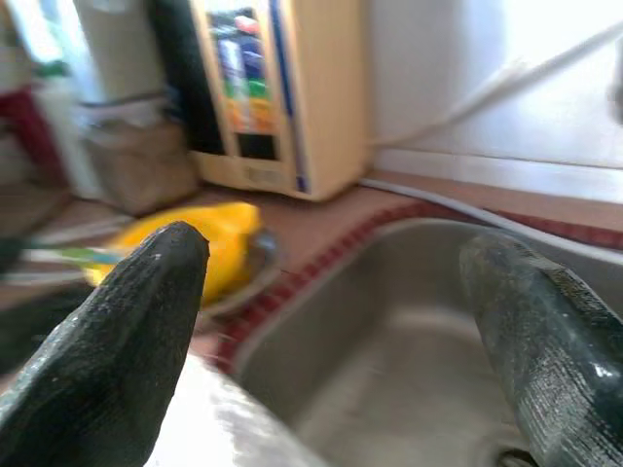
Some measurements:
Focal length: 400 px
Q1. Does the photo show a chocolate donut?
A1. no

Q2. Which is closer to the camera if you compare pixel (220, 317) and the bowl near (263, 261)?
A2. pixel (220, 317)

